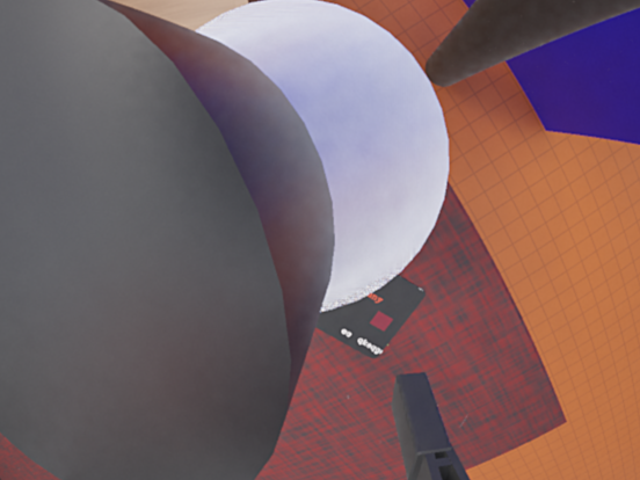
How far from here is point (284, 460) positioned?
26.8cm

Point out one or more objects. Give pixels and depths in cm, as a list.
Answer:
- bottle (154, 222): 1.2 cm

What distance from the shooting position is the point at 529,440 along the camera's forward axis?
9.06 inches

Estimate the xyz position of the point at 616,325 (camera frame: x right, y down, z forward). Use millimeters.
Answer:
(978, 274, 998)

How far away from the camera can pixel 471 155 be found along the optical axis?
0.93 metres

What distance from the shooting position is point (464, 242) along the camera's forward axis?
19.6cm

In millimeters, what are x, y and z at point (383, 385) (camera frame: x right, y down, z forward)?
(40, 92, 231)

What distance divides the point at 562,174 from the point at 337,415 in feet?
3.18

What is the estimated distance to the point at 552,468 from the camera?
1.21 metres

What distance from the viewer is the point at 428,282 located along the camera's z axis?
20.6 centimetres

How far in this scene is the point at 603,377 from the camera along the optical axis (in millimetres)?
1059

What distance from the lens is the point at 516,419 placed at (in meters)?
0.23
